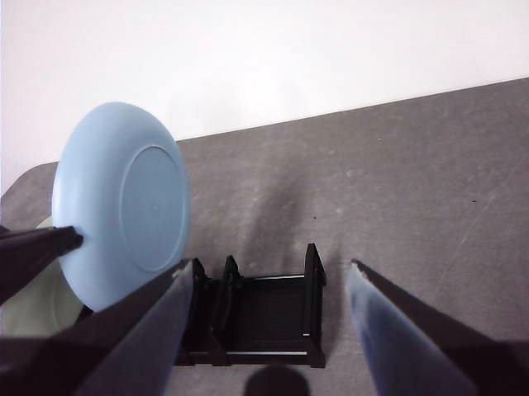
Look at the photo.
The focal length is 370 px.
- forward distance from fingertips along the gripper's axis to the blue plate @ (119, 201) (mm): 168
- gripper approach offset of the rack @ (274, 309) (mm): 287
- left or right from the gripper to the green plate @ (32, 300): left
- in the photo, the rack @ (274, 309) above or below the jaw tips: below
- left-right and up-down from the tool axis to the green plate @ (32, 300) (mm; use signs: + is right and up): [-256, -178]
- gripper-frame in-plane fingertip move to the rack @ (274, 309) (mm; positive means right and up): [5, -243]
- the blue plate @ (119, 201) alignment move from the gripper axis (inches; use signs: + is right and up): [-4.9, -1.6]
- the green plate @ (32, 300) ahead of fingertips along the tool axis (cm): 22.0
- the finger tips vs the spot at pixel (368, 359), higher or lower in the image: higher
